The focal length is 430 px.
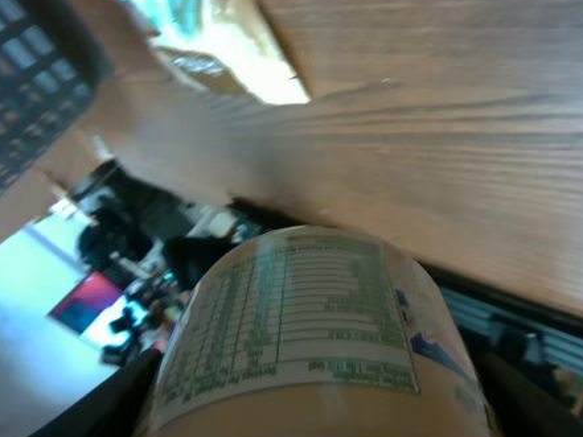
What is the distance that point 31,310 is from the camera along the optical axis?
373.1cm

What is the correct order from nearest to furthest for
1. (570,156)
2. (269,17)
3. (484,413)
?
(484,413)
(570,156)
(269,17)

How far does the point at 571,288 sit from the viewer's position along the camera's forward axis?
288 mm

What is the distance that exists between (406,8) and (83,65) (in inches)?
15.92

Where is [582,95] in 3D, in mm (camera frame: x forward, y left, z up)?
(186, -136, 57)

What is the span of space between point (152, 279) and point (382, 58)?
2.918 metres

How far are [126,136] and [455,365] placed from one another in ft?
2.388

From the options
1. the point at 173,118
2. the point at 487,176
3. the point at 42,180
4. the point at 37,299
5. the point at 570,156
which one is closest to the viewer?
the point at 570,156

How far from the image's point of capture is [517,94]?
8.17 inches

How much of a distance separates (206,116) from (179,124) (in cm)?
8.1

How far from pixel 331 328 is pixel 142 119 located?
1.966ft

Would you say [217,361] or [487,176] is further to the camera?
[487,176]

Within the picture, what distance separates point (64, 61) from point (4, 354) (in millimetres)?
3830

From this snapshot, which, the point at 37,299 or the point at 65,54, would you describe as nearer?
the point at 65,54

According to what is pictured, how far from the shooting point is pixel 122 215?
12.975 ft

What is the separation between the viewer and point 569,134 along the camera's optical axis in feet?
0.670

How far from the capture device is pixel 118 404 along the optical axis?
0.230 ft

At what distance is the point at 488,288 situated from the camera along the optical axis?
0.357m

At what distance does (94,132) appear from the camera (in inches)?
32.58

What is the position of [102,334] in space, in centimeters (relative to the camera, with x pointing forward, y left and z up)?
(304.4, 127.4, -79.2)

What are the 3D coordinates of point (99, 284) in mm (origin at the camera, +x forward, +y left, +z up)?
(3054, 1295, -451)

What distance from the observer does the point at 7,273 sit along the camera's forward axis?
383.2 cm

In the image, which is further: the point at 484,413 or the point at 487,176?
the point at 487,176
